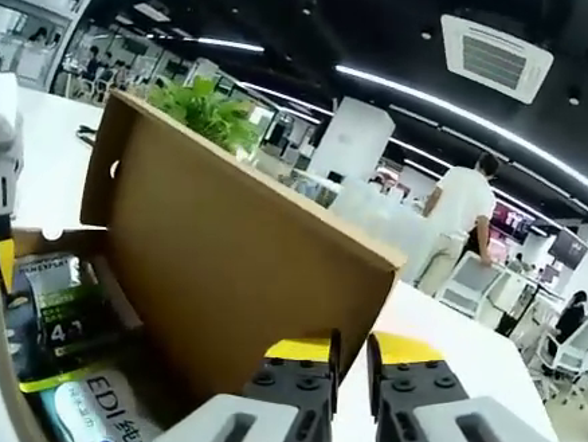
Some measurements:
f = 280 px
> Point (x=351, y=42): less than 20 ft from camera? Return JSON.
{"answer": true}
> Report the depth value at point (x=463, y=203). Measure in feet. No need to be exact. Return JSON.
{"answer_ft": 6}
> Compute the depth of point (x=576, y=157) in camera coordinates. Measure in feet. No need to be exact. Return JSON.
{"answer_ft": 7}
